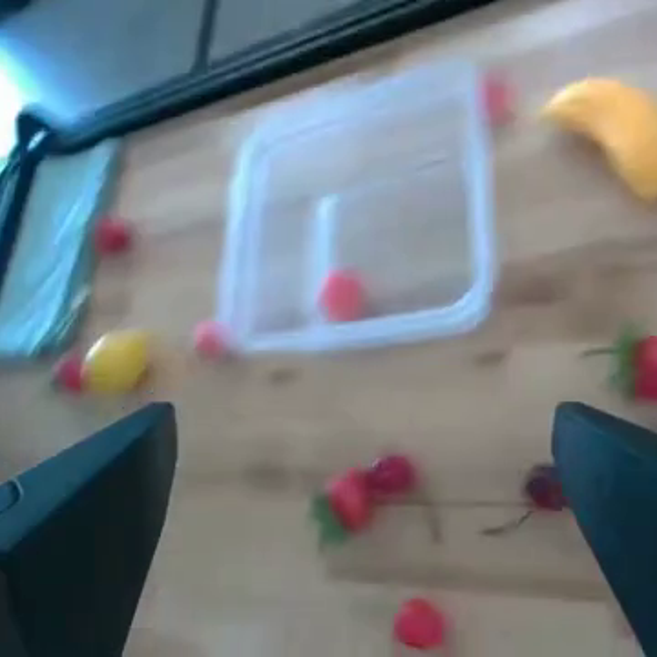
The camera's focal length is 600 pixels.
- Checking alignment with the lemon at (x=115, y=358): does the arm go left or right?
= left
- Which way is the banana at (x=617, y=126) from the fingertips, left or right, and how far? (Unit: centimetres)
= right: 15.0
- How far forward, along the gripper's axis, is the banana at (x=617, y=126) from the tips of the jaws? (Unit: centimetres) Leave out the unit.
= 25.1
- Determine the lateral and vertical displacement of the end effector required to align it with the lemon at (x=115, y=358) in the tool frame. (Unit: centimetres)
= left: 17.6 / down: 12.8
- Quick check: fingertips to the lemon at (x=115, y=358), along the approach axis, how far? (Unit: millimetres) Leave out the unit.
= 327
